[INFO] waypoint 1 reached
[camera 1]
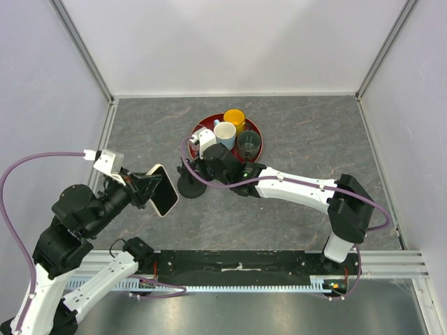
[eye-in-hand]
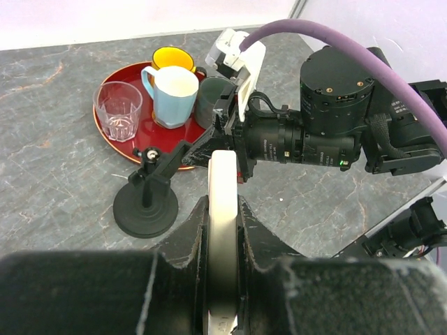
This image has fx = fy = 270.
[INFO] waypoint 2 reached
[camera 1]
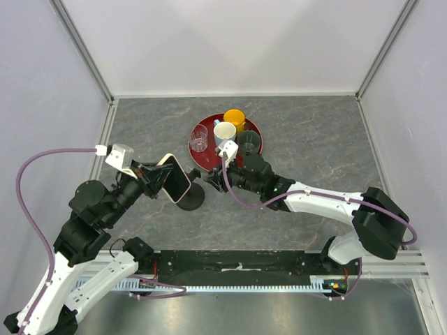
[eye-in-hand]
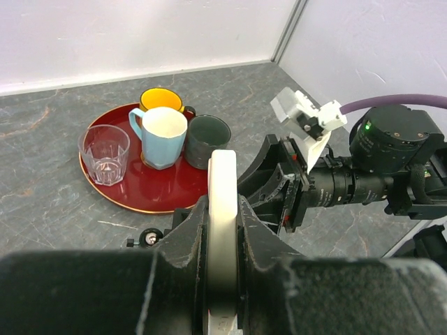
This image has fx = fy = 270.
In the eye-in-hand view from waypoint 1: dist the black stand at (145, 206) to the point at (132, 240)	2.3 in
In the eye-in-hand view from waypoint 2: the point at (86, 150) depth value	19.5 in
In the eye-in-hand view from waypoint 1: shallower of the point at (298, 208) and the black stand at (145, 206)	the black stand at (145, 206)
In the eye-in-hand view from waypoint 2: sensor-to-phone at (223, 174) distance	4.9 in
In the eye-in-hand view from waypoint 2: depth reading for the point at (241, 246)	4.2 in
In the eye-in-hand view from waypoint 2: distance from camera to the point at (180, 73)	32.0 in
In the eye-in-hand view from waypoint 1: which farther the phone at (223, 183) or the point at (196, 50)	the point at (196, 50)
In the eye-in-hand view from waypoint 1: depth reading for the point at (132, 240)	18.0 in
